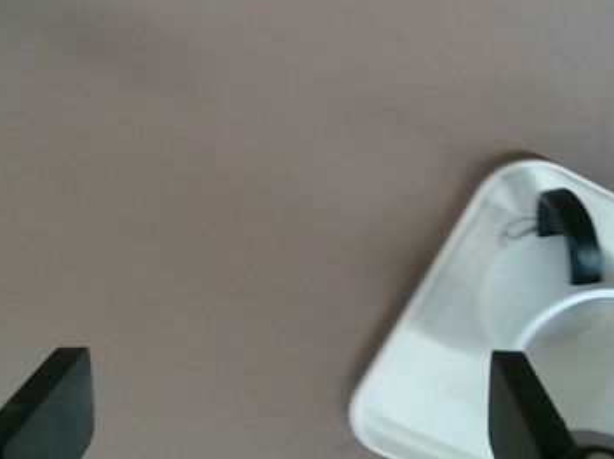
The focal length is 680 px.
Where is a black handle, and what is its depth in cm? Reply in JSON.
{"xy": [560, 212], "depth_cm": 34.0}
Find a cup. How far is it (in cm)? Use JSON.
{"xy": [611, 352], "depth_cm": 39.8}
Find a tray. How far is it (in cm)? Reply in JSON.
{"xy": [421, 399], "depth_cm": 43.3}
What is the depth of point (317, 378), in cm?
43.1
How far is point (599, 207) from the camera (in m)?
0.396
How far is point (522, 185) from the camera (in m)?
0.390
